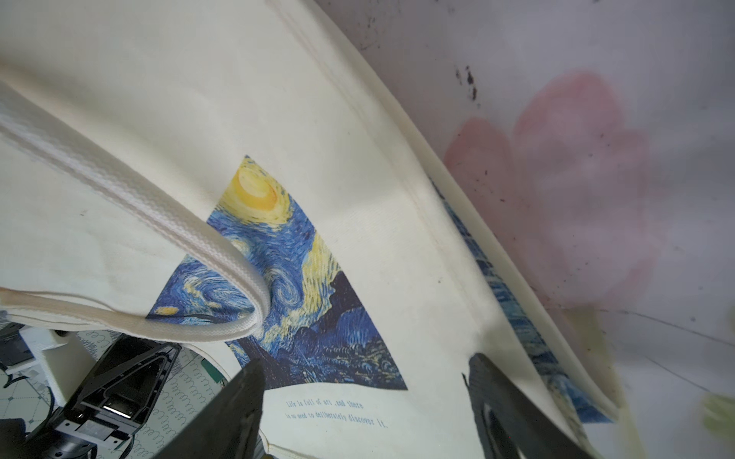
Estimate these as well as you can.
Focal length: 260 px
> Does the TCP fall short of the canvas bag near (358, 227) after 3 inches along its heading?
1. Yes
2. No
2
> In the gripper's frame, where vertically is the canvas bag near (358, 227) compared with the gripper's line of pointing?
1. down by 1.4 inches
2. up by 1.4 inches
2
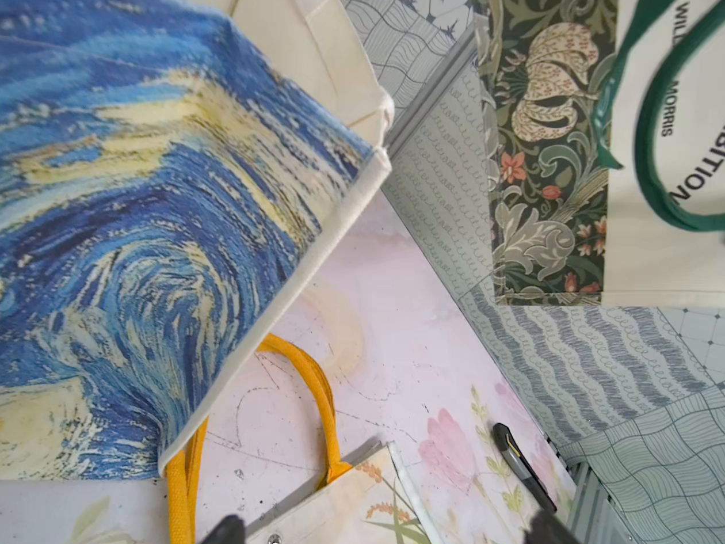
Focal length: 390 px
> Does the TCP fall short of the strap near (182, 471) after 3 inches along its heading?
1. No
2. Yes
2
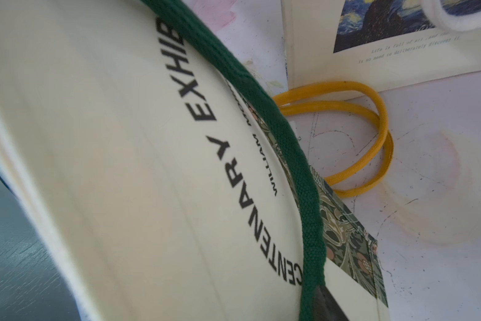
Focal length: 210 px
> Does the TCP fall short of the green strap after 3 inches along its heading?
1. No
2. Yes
1
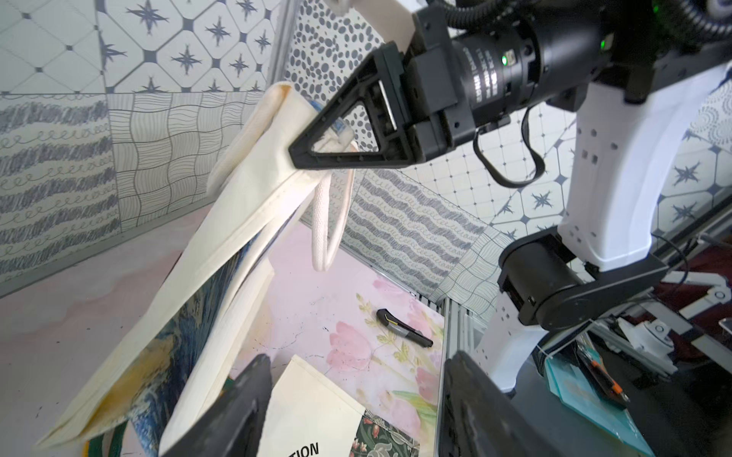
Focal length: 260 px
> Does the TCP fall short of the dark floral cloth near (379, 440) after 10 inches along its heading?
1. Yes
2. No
2
